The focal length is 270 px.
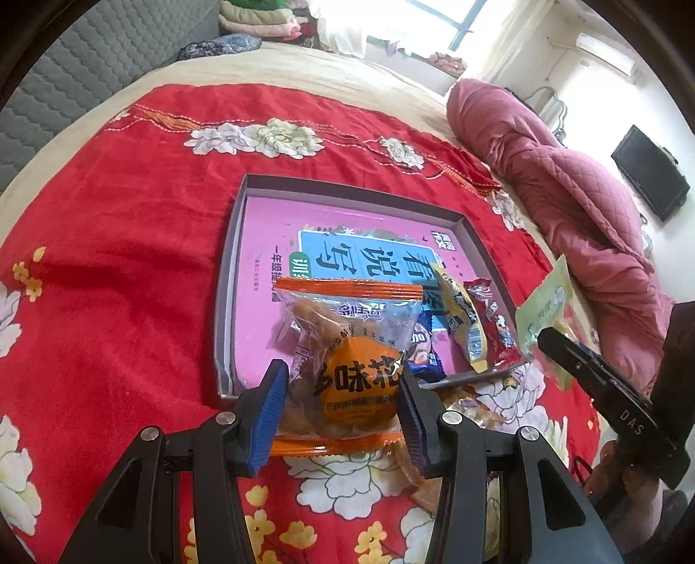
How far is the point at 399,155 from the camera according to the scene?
427mm

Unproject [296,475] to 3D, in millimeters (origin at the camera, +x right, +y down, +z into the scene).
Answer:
(-30, 118, 147)

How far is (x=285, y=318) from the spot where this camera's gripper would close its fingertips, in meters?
0.09

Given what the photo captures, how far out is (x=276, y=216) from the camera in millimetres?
265

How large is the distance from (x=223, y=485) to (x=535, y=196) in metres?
0.87

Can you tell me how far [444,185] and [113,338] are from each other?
0.51m

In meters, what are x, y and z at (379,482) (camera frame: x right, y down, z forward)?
(0.028, 0.135, 0.160)

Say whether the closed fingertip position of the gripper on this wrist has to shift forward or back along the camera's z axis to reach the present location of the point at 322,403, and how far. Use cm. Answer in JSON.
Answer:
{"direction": "back", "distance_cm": 2.9}

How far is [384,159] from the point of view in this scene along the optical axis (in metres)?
0.40

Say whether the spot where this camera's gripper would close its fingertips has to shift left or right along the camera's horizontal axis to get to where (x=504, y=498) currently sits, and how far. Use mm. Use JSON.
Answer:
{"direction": "right", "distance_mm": 49}

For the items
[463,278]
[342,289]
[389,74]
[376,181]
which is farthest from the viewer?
[389,74]

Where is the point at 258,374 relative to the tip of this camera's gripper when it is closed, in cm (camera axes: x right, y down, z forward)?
(-5.7, 1.8, 4.2)

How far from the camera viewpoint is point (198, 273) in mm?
194

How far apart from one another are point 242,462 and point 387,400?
0.201 ft

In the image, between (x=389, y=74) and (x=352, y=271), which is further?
(x=389, y=74)

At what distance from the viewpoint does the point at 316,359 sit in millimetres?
107

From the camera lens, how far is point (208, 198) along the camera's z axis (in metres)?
0.24

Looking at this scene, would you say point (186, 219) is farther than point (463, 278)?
No

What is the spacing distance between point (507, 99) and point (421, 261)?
71.0cm

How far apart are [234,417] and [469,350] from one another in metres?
0.21

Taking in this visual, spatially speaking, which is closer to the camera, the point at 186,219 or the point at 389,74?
the point at 186,219

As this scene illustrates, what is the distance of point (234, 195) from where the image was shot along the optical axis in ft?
0.86

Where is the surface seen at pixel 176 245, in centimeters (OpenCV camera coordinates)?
(-13.8, -4.3, 19.0)

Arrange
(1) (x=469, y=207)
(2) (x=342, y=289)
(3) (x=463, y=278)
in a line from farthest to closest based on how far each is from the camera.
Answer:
(1) (x=469, y=207), (3) (x=463, y=278), (2) (x=342, y=289)

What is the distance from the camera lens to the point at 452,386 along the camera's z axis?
0.20m

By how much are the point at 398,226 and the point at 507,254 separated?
223 mm

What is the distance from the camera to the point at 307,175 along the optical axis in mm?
319
